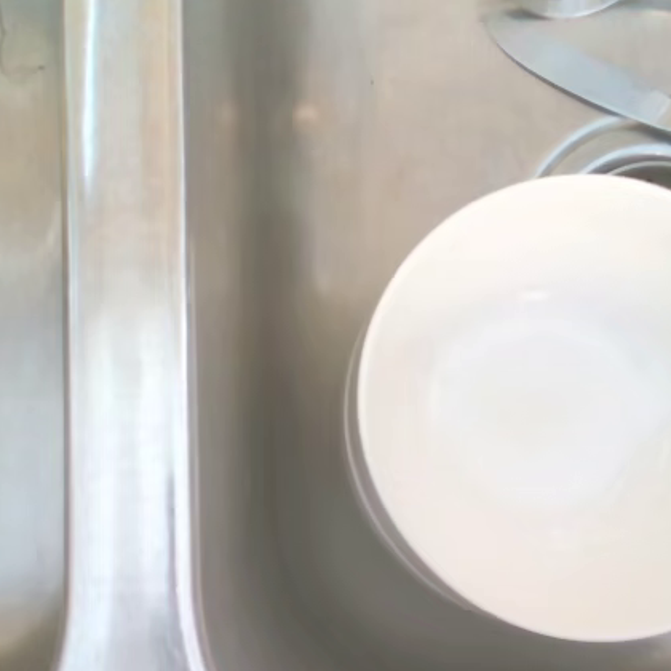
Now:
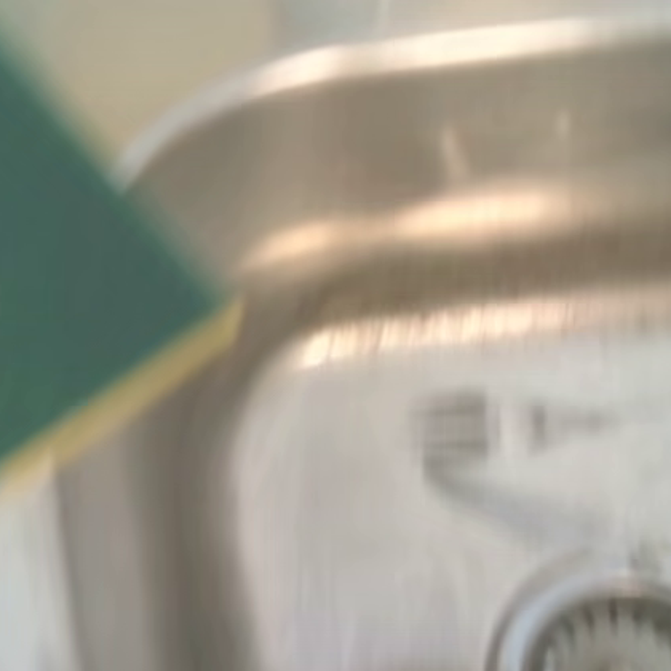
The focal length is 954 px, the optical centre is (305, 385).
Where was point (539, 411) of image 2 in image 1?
out of view
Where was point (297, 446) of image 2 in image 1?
out of view
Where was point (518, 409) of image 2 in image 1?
out of view
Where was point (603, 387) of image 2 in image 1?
out of view
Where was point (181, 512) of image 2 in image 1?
[269, 32]
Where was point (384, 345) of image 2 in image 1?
out of view
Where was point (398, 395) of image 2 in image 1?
out of view
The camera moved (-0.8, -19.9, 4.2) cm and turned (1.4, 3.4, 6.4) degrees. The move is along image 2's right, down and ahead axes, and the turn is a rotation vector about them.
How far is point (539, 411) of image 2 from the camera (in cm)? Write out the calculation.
In image 1: out of view, so can't triangulate
Depth by eye ≈ 41.0 cm
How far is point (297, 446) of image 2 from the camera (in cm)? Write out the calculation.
In image 1: out of view, so can't triangulate
Depth by eye ≈ 40.4 cm
